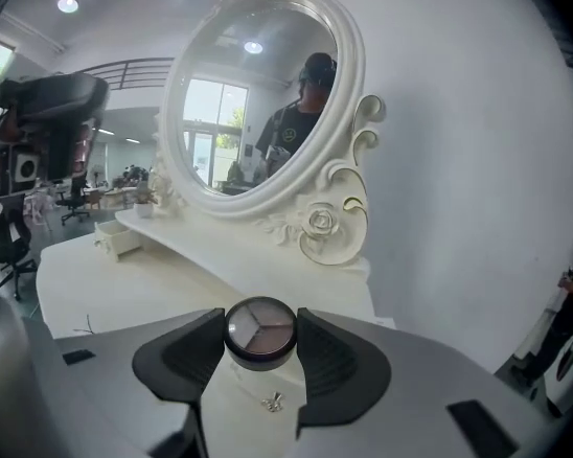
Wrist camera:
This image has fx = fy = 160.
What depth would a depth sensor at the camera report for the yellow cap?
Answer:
I don't see a yellow cap.
Estimate the distance from the camera to the round eyeshadow compact.
Answer:
0.09 meters from the camera.
